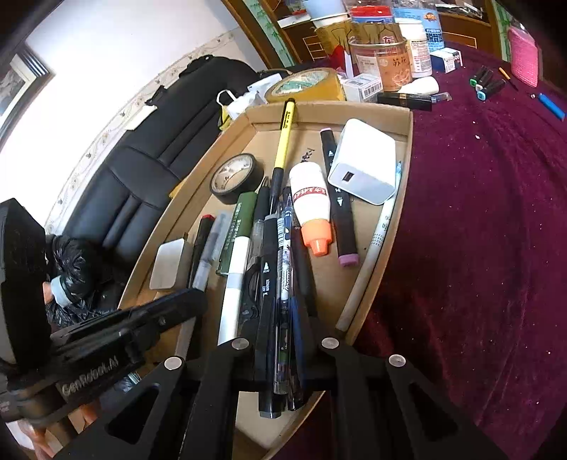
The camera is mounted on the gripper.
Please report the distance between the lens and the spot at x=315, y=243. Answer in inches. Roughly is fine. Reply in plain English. The camera sees the spot at x=315, y=243 at a depth of 6 in.
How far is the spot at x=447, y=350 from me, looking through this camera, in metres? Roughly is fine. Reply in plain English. The camera sees the spot at x=447, y=350 at a depth of 0.09 m.
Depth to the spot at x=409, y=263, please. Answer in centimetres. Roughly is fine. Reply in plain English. The distance between the lens and the spot at x=409, y=263 is 13 cm.
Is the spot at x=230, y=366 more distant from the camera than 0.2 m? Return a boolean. False
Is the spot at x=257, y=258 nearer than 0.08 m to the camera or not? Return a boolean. False
